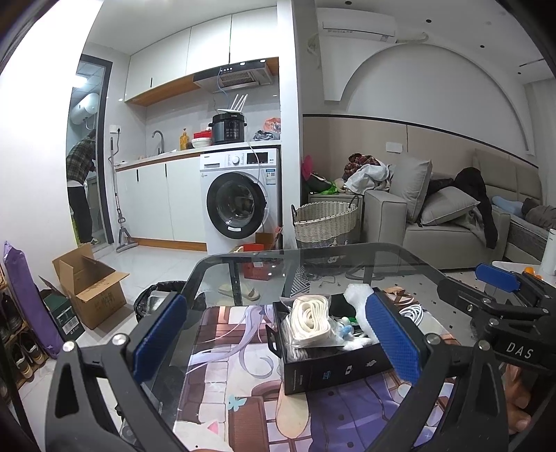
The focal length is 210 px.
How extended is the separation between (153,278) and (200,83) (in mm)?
1761

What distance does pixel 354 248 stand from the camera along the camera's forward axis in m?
0.70

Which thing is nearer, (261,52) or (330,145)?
(261,52)

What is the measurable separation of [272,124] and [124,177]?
1603mm

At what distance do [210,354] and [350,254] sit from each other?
1.795 ft

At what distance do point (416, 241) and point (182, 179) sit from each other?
1838 millimetres

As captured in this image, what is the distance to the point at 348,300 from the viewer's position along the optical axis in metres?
0.27

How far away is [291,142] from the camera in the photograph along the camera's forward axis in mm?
1375

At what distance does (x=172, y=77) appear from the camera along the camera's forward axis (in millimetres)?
1496

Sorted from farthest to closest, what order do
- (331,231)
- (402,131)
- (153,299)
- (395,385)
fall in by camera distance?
(402,131) → (331,231) → (153,299) → (395,385)

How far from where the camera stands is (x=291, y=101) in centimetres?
128.1

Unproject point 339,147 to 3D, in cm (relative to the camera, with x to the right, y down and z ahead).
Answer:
(57.4, -76.7, 178.9)

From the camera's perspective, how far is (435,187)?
1276 mm

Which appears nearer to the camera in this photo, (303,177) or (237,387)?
(237,387)

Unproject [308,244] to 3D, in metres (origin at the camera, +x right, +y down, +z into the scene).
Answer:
(0.191, 0.080, 1.283)

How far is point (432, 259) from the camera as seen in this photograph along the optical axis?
1.19 meters

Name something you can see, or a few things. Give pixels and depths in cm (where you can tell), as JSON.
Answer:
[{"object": "clear bag", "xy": [311, 320]}, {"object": "purple illustrated mat", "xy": [236, 351], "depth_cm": 28.8}, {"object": "washing machine", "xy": [240, 202], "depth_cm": 156.8}, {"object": "grey sofa", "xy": [443, 246], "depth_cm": 114.8}, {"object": "glass table", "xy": [348, 257]}, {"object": "black cardboard box", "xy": [334, 369], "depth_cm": 20.4}]

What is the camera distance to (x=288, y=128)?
134.8 centimetres
